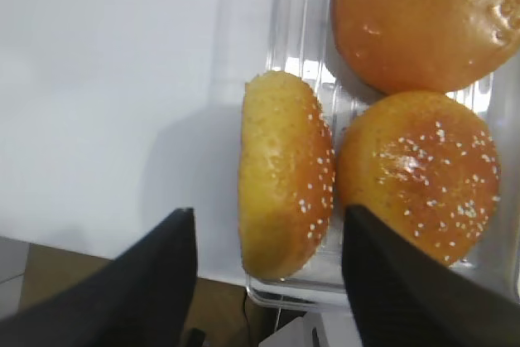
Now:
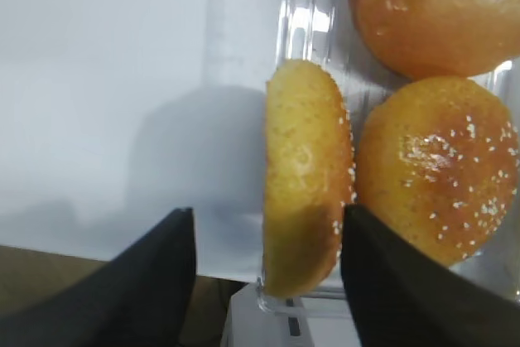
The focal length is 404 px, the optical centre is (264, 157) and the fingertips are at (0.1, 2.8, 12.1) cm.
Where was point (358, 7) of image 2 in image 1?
[338, 33]
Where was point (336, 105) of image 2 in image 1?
[307, 104]
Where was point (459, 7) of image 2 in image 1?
[428, 29]
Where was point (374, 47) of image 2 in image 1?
[356, 68]
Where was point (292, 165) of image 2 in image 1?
[262, 147]
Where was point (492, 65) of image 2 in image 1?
[465, 82]
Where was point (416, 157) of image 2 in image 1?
[388, 157]
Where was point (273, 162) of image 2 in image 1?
[246, 145]
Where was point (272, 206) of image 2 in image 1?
[244, 183]
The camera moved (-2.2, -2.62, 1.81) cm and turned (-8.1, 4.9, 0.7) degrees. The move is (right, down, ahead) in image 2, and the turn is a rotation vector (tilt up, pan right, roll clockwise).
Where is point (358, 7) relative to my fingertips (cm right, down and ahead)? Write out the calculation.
Match in image 1: (338, 33)
Lens distortion: small
With the camera's turn undone = (338, 33) rotated by (8.1, -4.9, -0.7) degrees = (304, -32)
Disparity in x = 304 - 358 = -54 px
Pixels from centre = 304 - 264 = 40 px
Depth = (focal length * move right - pixels from centre * move ahead) / disparity = (404 * (-2.2) - 40 * 1.81) / (-54) = (-888.8 - 72.4) / (-54) = -961.2 / (-54) = 17.8 cm
Right of the camera = (x - centre x) * depth / focal length = (358 - 264) * 17.8 / 404 = 4.1 cm
Down from the camera = (y - centre y) * depth / focal length = (7 - 157) * 17.8 / 404 = -6.6 cm
From the fingertips = (right, down, depth) - fingertips = (4.1, -6.6, 17.8) - (0.1, 2.8, 12.1) = (4.0, -9.4, 5.7) cm
Between the fingers? no
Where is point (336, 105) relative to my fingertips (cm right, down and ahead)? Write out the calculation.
Match in image 1: (307, 104)
Lens distortion: small
With the camera's turn undone = (307, 104) rotated by (8.1, -4.9, -0.7) degrees = (272, 44)
Disparity in x = 272 - 336 = -64 px
Pixels from centre = 272 - 264 = 8 px
Depth = (focal length * move right - pixels from centre * move ahead) / disparity = (404 * (-2.2) - 8 * 1.81) / (-64) = (-888.8 - 14.48) / (-64) = -903.28 / (-64) = 14.1 cm
Right of the camera = (x - centre x) * depth / focal length = (336 - 264) * 14.1 / 404 = 2.5 cm
Down from the camera = (y - centre y) * depth / focal length = (105 - 157) * 14.1 / 404 = -1.8 cm
From the fingertips = (right, down, depth) - fingertips = (2.5, -1.8, 14.1) - (0.1, 2.8, 12.1) = (2.4, -4.6, 2.0) cm
Between the fingers? no
